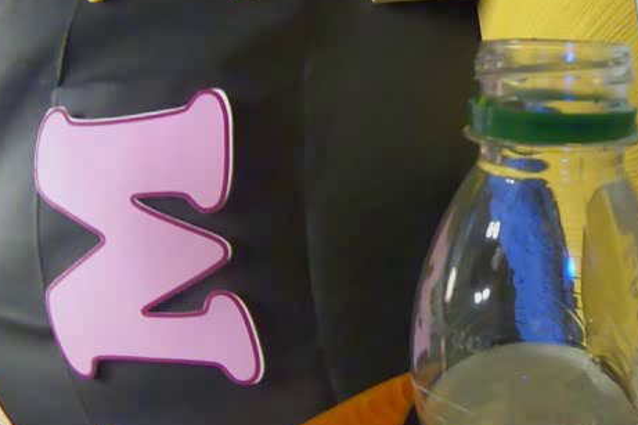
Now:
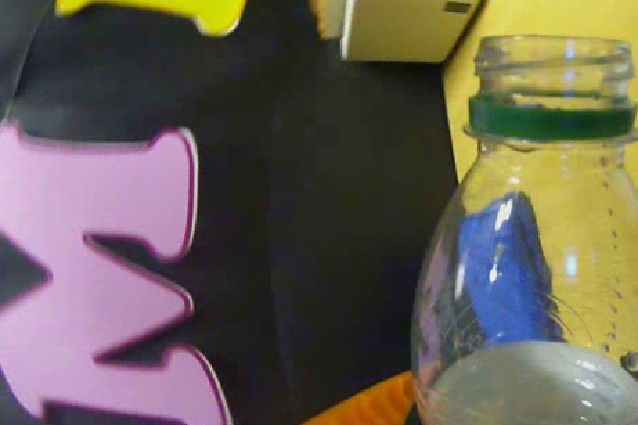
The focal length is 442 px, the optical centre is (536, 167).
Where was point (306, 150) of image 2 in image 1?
[336, 96]
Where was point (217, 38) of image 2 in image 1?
out of view
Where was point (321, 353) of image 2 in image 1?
[351, 290]
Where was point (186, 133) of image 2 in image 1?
[219, 93]
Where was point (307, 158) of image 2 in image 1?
[337, 104]
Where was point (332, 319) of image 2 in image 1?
[362, 257]
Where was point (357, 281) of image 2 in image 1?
[387, 220]
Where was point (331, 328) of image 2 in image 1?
[361, 266]
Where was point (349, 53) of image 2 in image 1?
out of view
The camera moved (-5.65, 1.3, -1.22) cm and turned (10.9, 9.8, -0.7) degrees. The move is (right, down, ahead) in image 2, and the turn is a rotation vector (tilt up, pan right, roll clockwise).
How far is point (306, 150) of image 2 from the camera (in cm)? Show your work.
In image 1: (336, 96)
Lens distortion: too large to triangulate
Depth by eye ≈ 46.8 cm
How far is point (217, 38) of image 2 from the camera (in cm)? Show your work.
In image 1: out of view, so can't triangulate
Depth by eye ≈ 45.1 cm
